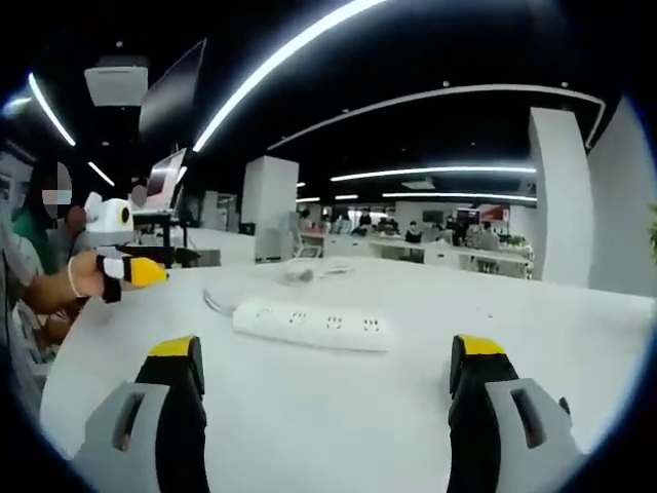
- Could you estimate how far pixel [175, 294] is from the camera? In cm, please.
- 35.6 centimetres
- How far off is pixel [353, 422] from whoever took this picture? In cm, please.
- 12.2 centimetres
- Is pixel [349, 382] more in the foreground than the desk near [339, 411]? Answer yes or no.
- no
